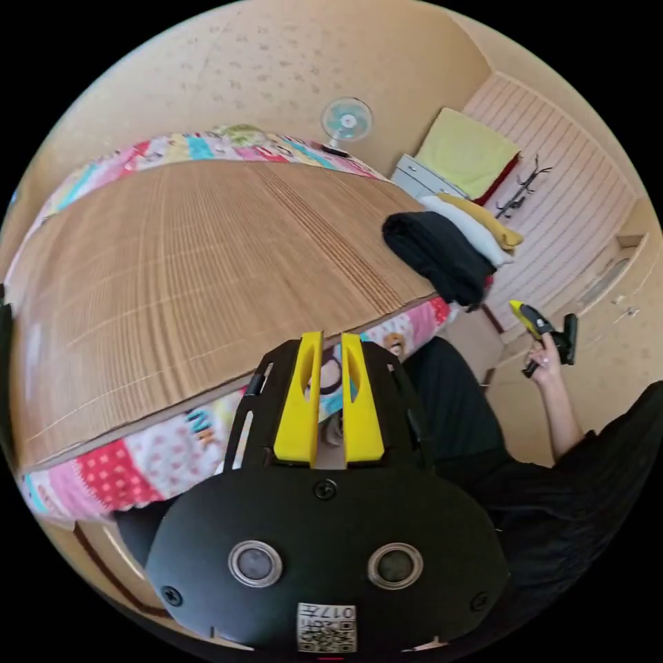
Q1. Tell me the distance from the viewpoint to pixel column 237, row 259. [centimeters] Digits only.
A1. 24.9

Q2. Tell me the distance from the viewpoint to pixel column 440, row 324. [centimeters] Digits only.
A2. 39.6

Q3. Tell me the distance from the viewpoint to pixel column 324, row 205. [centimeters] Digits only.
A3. 44.9

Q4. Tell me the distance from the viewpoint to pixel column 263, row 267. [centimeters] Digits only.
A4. 25.9

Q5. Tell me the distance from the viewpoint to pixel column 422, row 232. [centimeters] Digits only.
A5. 38.0

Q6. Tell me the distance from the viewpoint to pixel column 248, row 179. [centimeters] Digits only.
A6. 40.3

